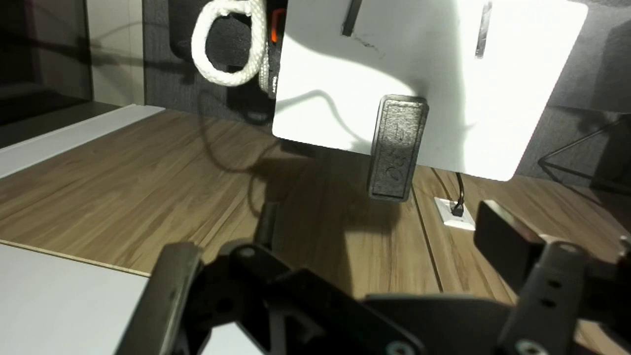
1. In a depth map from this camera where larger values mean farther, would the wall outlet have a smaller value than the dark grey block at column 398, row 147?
No.
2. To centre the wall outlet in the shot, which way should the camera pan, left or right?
Right.
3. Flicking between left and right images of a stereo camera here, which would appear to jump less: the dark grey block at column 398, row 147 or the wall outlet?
The wall outlet.
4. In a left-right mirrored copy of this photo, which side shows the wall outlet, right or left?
Left.
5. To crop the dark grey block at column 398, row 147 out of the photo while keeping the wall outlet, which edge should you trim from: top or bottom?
Top.
